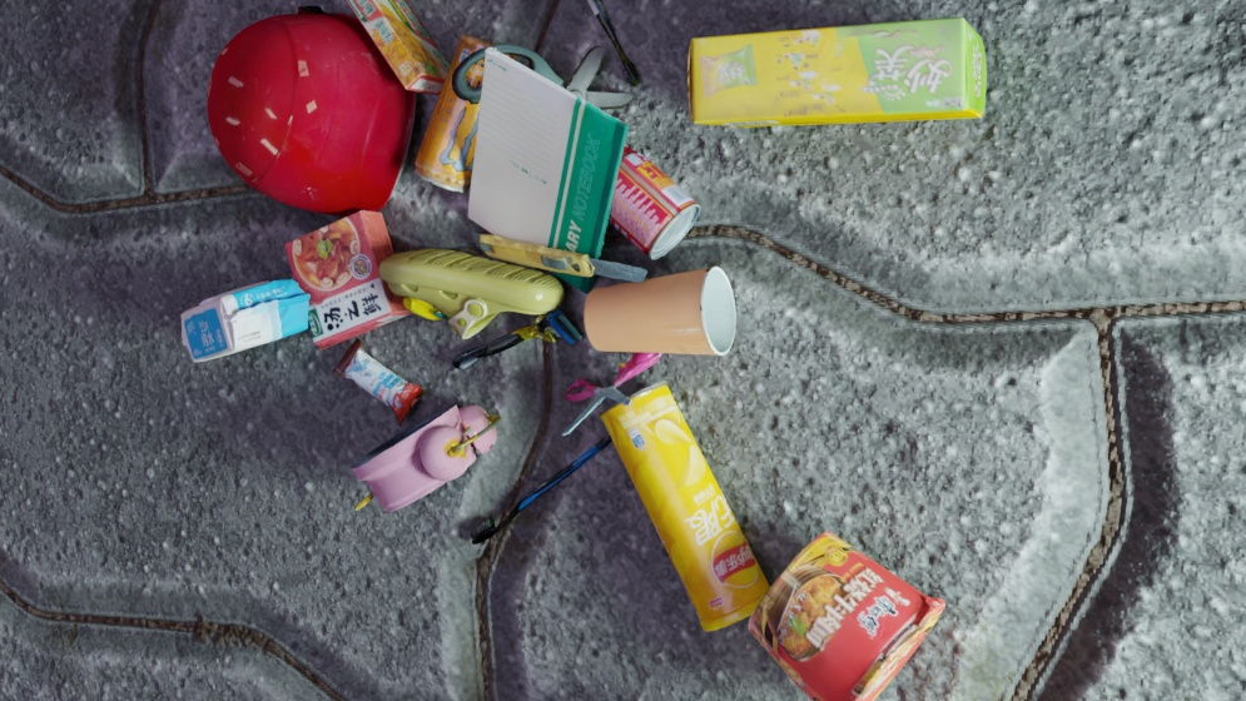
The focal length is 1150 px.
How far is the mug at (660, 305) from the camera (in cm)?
103.5
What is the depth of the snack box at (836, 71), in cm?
92.0
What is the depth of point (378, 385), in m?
1.172
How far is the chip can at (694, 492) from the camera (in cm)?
102.6
